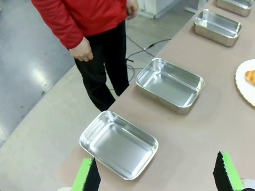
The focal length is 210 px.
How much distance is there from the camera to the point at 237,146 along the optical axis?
0.507 metres

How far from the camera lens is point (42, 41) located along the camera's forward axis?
7.928 feet

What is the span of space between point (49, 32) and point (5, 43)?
0.752 metres

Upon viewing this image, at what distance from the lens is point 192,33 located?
0.780m

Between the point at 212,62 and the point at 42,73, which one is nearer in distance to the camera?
the point at 212,62

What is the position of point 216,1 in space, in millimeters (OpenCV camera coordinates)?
(424, -467, 884)

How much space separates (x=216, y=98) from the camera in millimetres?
602

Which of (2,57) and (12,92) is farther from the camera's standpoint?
(2,57)

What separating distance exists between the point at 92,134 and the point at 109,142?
0.172 feet

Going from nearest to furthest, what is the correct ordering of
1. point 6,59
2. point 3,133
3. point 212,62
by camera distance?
point 212,62, point 3,133, point 6,59

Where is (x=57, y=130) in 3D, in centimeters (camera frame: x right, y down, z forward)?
(-59.5, 28.9, 167.4)

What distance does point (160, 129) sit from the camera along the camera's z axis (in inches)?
22.50

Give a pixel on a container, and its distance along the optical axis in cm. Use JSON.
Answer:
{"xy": [119, 144], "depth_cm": 55.4}

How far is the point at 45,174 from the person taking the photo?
1.461 meters

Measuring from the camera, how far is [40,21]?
2.708m

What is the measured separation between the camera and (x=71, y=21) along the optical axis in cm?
71.0

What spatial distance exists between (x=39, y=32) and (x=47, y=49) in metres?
0.467

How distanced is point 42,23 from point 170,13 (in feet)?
5.709
